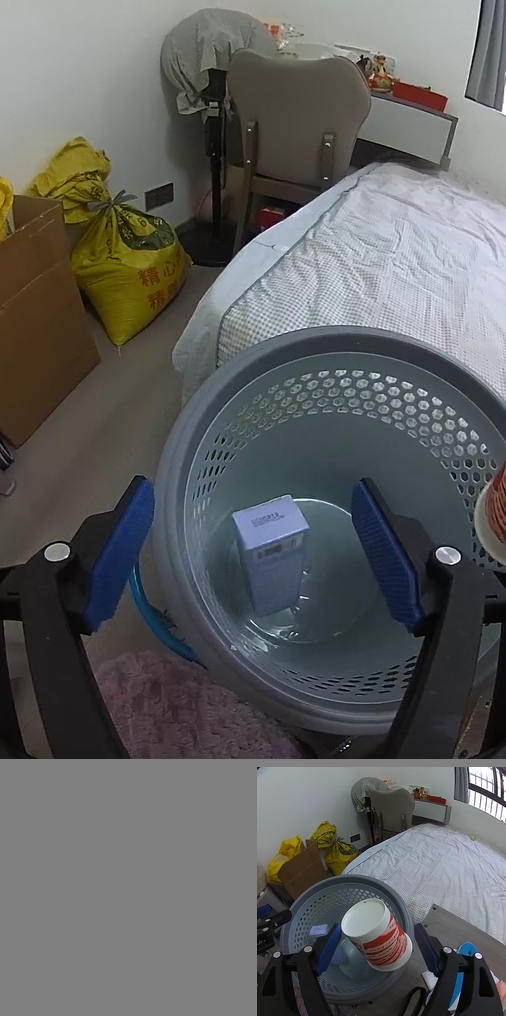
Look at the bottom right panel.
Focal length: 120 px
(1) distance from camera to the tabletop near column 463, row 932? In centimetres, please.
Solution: The depth is 19.0 cm.
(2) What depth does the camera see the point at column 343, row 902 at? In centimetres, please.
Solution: 31.6 cm.
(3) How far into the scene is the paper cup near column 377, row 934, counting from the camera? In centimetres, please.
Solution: It's roughly 10.0 cm from the lens.
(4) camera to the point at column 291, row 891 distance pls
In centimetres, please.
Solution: The point at column 291, row 891 sits about 74.4 cm away.
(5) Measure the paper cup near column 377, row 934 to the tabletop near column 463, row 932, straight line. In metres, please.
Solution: 0.201 m or so.
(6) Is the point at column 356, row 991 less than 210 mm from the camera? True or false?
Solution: True
